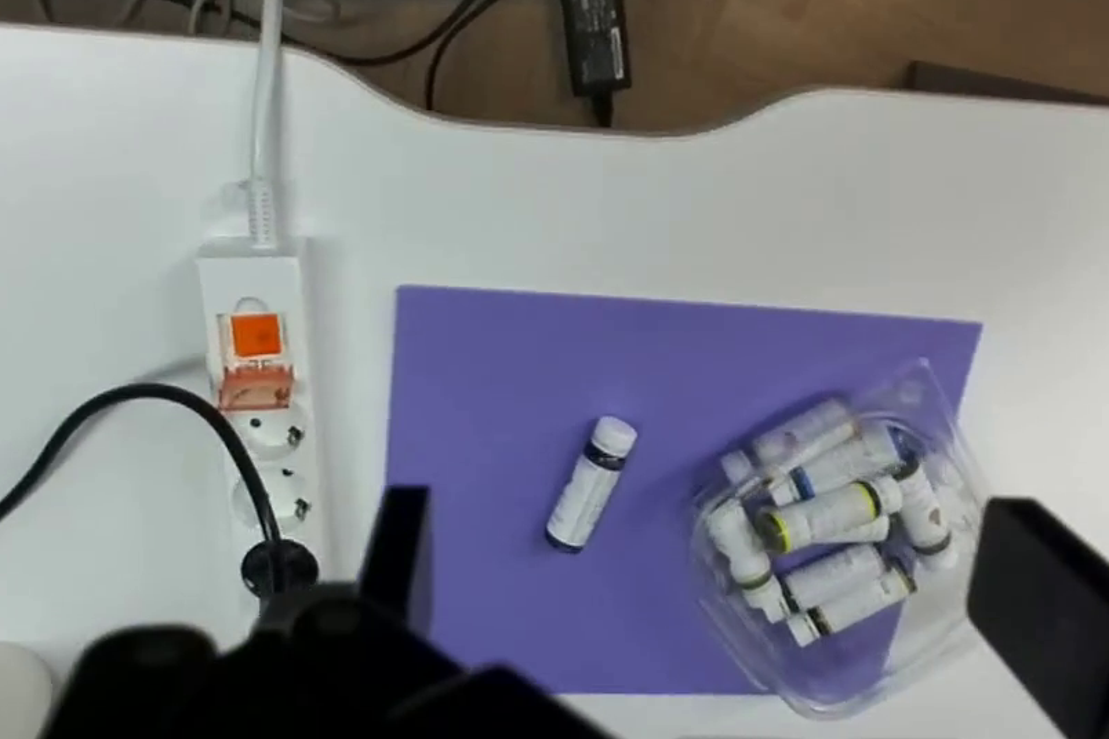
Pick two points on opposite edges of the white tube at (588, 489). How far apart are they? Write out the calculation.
Real span: about 8.3 cm
Edge pixels: (560, 548), (621, 420)
Span in the image = sqrt((621 - 560)^2 + (548 - 420)^2) = 142 px
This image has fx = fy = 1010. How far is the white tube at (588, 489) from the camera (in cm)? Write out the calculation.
Depth = focal length * real span / span in the image = 1010 * 8.3 / 142 = 59.0 cm
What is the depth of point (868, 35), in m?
1.257
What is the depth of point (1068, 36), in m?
1.293
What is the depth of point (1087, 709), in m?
0.130
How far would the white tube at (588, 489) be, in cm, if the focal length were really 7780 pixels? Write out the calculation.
Depth = focal length * real span / span in the image = 7780 * 8.3 / 142 = 454.7 cm
